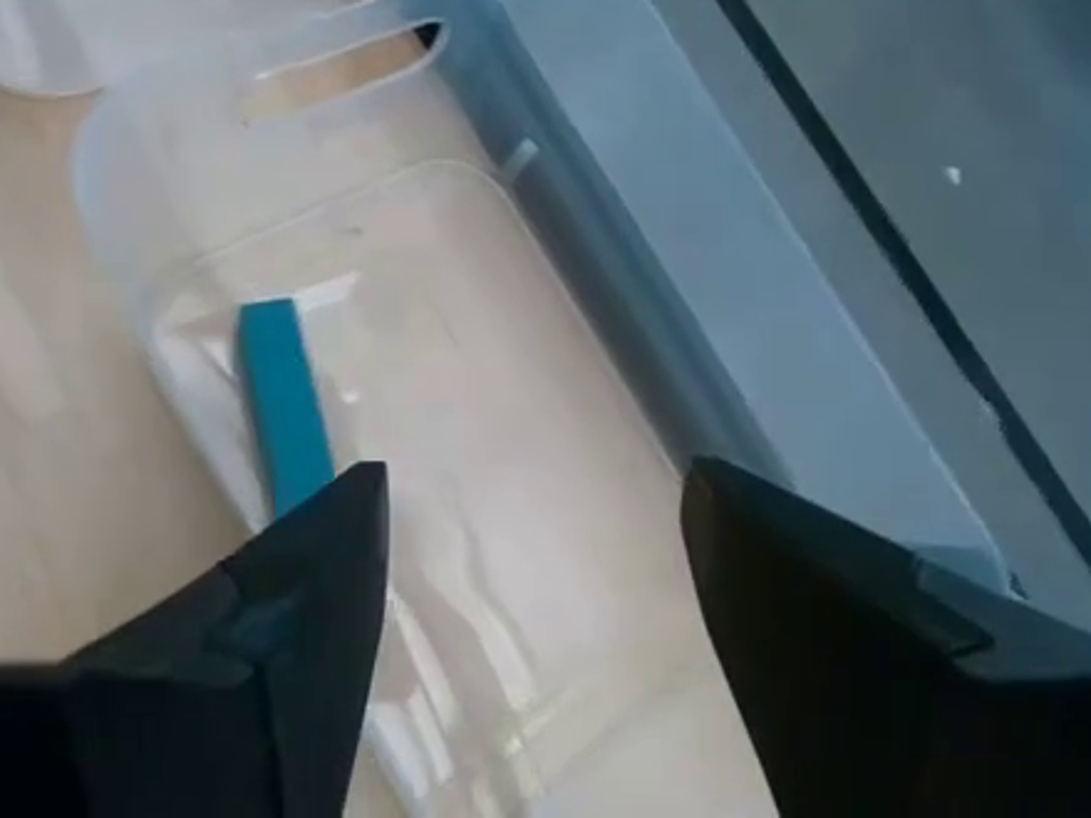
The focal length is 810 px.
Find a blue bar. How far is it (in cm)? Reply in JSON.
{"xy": [286, 402], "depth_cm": 19.3}
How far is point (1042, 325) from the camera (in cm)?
170.0
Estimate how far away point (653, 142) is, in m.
0.217
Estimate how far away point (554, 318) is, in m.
0.255
